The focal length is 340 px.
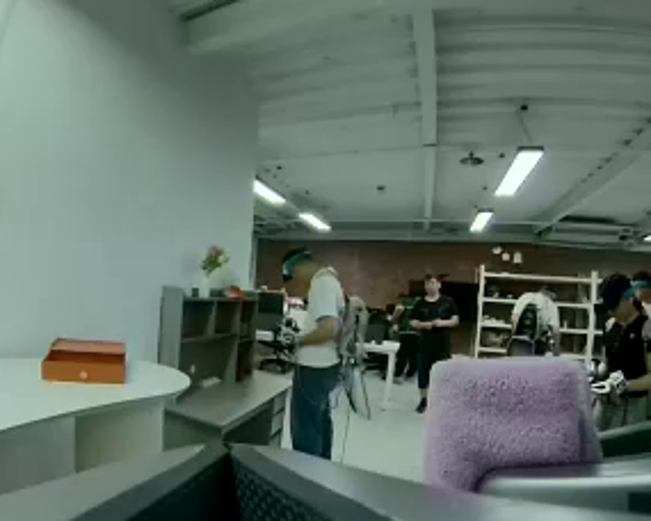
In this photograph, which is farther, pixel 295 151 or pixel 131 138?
pixel 295 151

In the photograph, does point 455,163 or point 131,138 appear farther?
point 455,163

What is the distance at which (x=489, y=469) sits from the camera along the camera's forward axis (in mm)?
124

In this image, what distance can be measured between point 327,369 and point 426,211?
12.344 ft

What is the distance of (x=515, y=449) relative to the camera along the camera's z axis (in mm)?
124

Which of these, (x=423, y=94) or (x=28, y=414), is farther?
(x=423, y=94)

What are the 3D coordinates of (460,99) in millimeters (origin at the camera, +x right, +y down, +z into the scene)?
(1081, -1227, 2618)

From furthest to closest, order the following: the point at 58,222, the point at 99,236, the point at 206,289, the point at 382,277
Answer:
the point at 382,277
the point at 206,289
the point at 99,236
the point at 58,222

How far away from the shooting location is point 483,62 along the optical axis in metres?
2.157

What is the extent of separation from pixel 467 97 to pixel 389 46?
33.16 inches

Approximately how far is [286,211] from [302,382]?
325.8 cm

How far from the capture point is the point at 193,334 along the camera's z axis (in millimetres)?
1739

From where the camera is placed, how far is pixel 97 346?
0.931 m

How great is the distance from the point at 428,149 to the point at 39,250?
3.082 metres

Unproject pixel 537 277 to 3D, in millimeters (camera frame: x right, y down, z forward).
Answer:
(3494, 246, 5584)

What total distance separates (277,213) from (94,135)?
3.780m

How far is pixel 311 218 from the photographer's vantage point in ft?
16.659

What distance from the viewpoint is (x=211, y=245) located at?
2015 mm

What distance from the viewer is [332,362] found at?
1940 mm

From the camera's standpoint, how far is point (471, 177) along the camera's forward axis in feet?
13.767

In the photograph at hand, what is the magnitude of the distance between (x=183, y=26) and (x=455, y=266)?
519.1 centimetres

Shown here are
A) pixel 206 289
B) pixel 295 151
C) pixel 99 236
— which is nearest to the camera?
pixel 99 236

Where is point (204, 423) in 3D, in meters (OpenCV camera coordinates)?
(-0.543, 0.786, 1.459)
